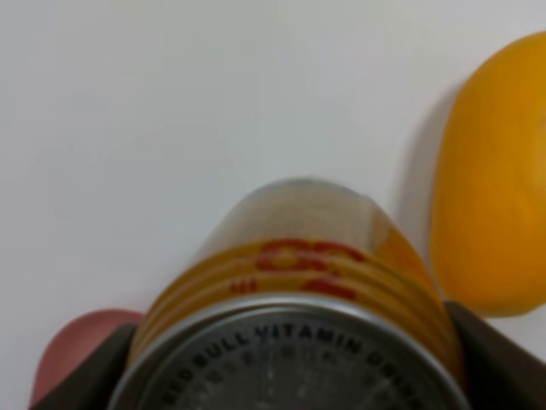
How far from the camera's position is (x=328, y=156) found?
22.9 cm

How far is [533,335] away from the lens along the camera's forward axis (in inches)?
8.66

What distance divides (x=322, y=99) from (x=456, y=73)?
0.187 feet

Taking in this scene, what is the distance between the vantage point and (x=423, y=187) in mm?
221

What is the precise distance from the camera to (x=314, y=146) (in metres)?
0.230

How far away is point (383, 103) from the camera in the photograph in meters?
0.224

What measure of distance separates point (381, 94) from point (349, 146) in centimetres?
2.6

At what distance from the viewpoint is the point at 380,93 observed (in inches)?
8.83

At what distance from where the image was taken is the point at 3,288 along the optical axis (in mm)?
260

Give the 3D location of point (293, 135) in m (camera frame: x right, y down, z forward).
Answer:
(0.007, -0.033, 0.232)

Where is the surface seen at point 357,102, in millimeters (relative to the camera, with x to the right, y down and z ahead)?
(35, -46, 226)

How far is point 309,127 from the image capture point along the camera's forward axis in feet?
0.756

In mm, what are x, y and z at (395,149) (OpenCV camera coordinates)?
(51, -25, 223)

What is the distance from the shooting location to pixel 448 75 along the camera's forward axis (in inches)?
8.60
